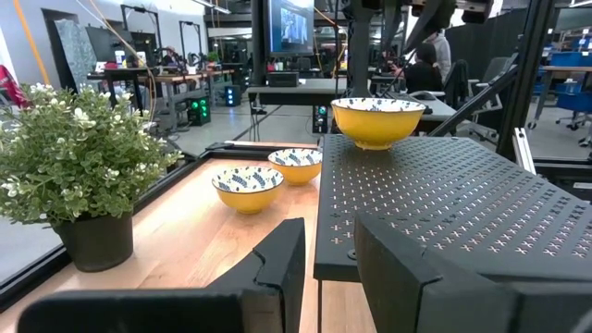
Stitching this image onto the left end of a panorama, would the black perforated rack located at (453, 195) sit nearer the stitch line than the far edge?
Yes

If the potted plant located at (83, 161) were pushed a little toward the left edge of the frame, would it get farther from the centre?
Yes

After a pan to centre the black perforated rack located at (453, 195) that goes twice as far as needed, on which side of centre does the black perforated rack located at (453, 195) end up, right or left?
Left

